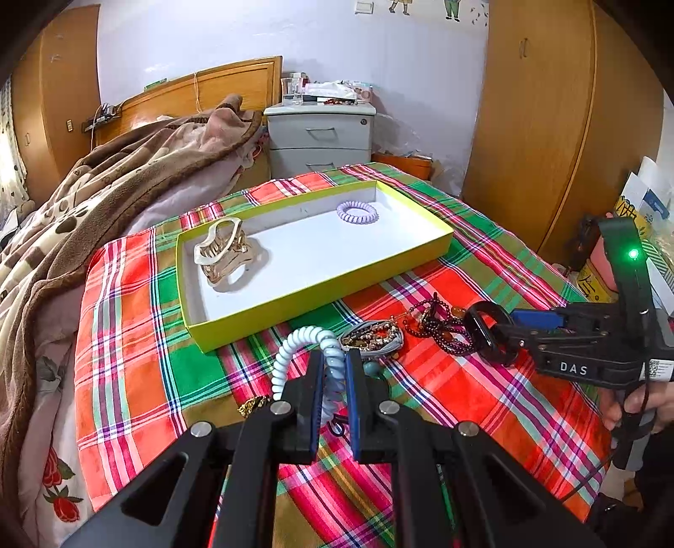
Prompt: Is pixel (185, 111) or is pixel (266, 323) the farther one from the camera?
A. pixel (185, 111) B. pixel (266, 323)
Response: A

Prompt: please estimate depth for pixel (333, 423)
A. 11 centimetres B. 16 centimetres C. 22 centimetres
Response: B

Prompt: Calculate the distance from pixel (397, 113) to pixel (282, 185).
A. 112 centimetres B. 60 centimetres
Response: A

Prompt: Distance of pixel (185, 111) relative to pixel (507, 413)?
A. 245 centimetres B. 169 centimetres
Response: B

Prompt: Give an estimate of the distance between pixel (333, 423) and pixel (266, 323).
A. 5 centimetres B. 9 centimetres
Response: B

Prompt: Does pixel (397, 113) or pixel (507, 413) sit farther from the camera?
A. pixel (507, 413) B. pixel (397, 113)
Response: B

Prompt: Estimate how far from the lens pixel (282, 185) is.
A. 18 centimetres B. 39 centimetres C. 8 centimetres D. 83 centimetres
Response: B

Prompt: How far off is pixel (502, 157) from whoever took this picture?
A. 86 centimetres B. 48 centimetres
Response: A

